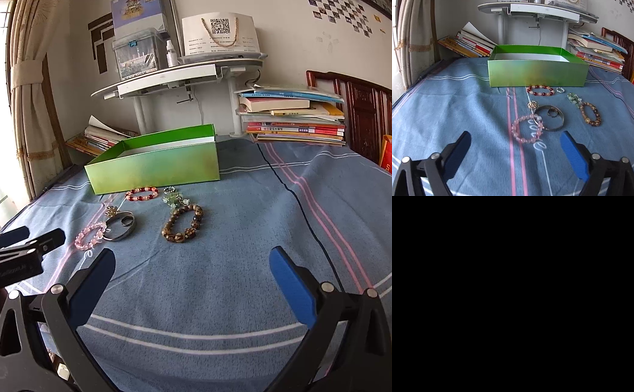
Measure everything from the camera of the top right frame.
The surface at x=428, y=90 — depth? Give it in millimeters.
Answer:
290 millimeters
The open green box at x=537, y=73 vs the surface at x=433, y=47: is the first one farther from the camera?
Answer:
nope
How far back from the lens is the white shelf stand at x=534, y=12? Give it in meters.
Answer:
0.302 meters
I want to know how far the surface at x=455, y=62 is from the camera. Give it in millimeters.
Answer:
477 millimeters
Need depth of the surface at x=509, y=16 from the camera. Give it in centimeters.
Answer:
53.1 centimeters
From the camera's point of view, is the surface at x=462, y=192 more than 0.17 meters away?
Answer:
nope
